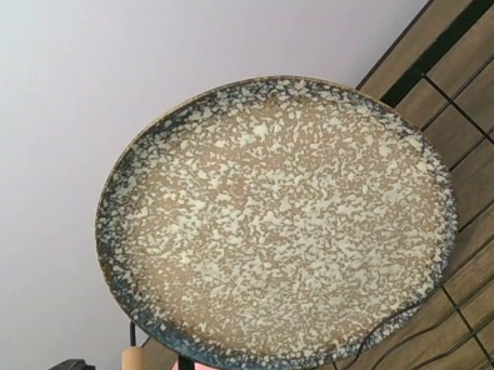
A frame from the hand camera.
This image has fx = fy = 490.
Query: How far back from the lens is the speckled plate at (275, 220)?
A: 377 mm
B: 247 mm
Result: A
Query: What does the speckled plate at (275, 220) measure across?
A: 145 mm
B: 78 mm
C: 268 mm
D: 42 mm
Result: C
